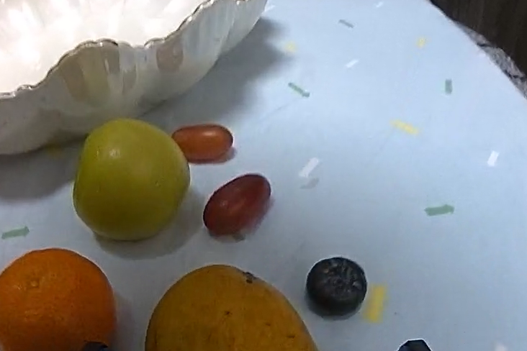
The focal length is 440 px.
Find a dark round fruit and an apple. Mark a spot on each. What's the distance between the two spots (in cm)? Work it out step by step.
Dark round fruit: at (336, 286), depth ≈ 14.7 cm
Apple: at (131, 178), depth ≈ 15.5 cm
Difference across the image ≈ 8.1 cm
Depth difference = 15.5 - 14.7 = 0.8 cm
Distance = sqrt(difference across the image^2 + depth difference^2) = sqrt(8.1^2 + 0.8^2) = 8.1 cm
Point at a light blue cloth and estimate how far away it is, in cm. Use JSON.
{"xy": [500, 236], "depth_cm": 16.9}
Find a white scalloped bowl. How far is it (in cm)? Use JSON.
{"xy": [47, 20], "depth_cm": 32.6}
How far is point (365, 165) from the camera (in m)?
0.204
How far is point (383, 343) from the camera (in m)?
0.143
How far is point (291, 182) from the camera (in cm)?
19.9
